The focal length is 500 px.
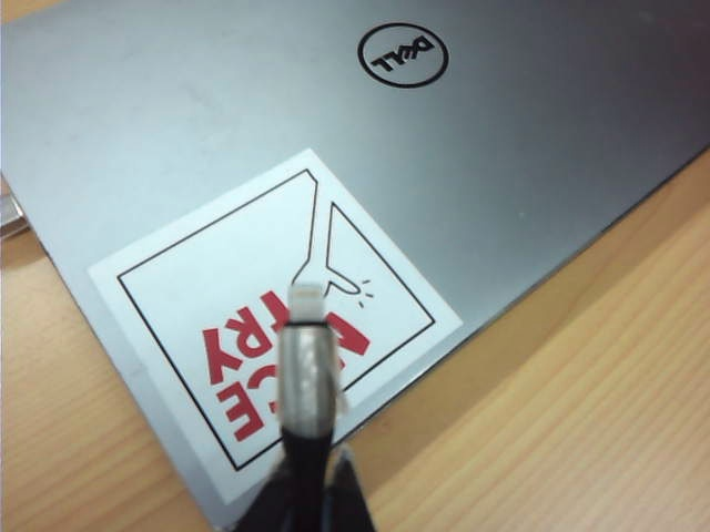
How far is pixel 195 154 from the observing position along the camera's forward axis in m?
0.193

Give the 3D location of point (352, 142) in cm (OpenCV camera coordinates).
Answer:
(-0.5, -5.0, 20.1)

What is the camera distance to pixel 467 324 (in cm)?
17.0

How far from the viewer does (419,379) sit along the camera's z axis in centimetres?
16.2

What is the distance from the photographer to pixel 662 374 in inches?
7.32

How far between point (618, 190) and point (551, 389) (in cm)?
8.3

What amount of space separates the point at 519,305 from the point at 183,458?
0.423 feet

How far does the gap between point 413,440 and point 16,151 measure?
0.591 ft

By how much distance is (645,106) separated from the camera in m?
0.219

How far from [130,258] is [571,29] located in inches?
8.62

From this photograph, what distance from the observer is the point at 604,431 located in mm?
175

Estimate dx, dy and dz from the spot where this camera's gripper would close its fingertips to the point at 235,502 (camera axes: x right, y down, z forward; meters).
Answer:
(-0.027, 0.028, 0.046)

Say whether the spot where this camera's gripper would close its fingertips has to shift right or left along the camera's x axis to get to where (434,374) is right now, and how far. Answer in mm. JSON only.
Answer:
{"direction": "right", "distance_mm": 34}

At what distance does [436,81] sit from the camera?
8.60 inches

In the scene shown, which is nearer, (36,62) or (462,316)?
(462,316)

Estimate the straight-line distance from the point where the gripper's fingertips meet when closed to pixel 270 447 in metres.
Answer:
0.058

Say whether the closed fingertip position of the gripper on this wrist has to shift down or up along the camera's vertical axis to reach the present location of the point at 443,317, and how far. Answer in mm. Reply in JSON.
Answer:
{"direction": "up", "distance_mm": 21}

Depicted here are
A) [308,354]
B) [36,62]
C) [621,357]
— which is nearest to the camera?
[308,354]

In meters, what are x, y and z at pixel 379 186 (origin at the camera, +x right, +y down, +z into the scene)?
(0.006, -0.031, 0.192)

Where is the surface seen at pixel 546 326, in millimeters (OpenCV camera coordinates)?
(69, 22, 192)

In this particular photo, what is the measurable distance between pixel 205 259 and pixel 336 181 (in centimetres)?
5.6

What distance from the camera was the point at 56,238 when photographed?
6.85 inches

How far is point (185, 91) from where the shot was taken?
0.680ft

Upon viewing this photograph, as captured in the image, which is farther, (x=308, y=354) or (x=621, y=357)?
(x=621, y=357)

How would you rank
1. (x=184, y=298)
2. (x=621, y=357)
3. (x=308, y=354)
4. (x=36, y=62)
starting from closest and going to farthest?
(x=308, y=354) → (x=184, y=298) → (x=621, y=357) → (x=36, y=62)

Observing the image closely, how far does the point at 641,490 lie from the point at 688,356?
5.5 centimetres

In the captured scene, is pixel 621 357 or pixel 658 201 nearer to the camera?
pixel 621 357
